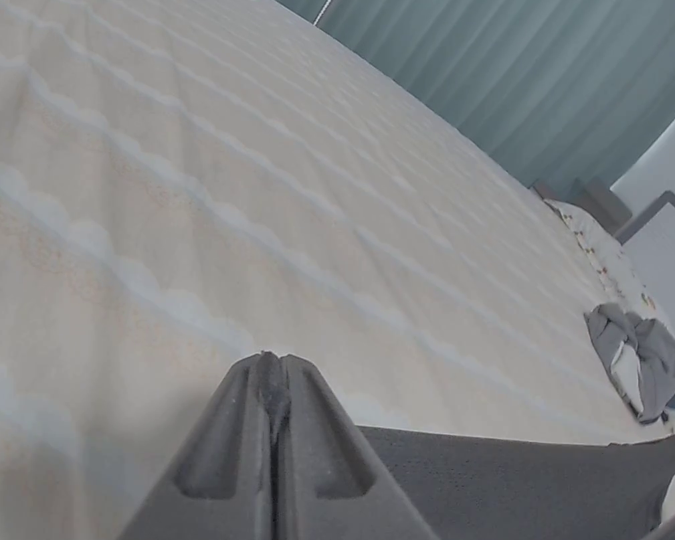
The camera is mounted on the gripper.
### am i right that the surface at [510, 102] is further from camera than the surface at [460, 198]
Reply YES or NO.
YES.

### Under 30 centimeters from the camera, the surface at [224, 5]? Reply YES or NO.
NO.

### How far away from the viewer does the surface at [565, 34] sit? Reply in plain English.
The z-distance from the camera to the surface at [565, 34] is 115.9 centimeters.

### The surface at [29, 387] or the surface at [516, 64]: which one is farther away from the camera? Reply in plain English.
Between the surface at [29, 387] and the surface at [516, 64], the greater distance from the camera belongs to the surface at [516, 64].

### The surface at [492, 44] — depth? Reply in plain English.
As far as I can tell, the surface at [492, 44] is 122.5 centimeters from the camera.

